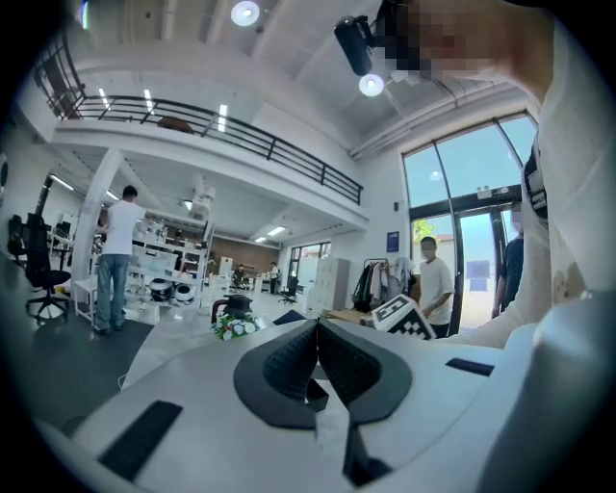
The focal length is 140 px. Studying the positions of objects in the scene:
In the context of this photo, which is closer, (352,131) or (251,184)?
(251,184)

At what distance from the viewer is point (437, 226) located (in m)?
2.581

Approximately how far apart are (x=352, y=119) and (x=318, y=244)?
14.048 ft

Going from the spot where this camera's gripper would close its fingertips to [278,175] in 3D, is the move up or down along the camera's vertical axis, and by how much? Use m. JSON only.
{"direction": "up", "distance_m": 1.342}

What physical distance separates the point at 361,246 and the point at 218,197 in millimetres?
3967

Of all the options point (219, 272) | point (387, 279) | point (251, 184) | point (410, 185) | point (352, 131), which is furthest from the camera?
point (219, 272)

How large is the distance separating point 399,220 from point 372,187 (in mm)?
1387

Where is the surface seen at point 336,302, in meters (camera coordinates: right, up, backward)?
(0.678, -1.519, -3.780)

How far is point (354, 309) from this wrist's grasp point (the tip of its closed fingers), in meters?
3.262

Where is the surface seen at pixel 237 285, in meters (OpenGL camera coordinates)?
(-2.804, -1.456, -5.063)

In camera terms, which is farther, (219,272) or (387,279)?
(219,272)

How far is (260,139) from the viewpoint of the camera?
246.4 cm

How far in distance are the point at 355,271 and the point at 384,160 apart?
333.9 centimetres

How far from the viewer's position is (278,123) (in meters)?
2.832

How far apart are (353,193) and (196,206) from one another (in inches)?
149.47

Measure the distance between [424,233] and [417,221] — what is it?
0.347 metres

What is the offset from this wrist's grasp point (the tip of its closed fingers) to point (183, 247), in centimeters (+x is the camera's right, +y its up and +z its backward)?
(-181.1, 4.1, -155.2)

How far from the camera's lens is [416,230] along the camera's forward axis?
297.0 cm

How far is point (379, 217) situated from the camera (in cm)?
354.8

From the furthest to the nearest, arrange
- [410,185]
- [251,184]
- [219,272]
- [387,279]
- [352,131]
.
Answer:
[219,272], [352,131], [410,185], [387,279], [251,184]

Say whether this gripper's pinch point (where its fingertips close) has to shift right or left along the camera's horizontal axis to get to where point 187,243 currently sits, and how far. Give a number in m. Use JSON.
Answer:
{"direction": "left", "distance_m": 1.828}

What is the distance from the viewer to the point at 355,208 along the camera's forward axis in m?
3.567

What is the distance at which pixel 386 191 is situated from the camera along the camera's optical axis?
3480 mm

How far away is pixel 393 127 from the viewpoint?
2907 mm

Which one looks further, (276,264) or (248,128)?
(276,264)

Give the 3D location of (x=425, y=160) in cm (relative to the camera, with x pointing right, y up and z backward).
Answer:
(297.2, 226.0, -286.7)

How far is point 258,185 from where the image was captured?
2.277m
